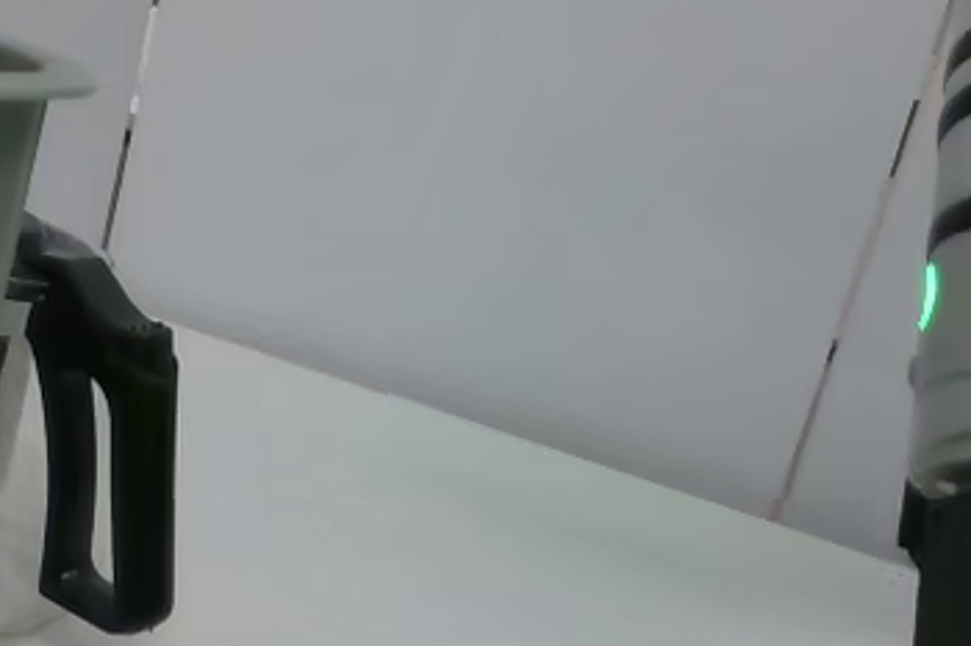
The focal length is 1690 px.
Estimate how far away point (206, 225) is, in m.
0.905
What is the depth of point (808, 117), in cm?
82.3
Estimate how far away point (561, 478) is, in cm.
80.8
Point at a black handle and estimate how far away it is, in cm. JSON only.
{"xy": [90, 336], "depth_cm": 47.1}
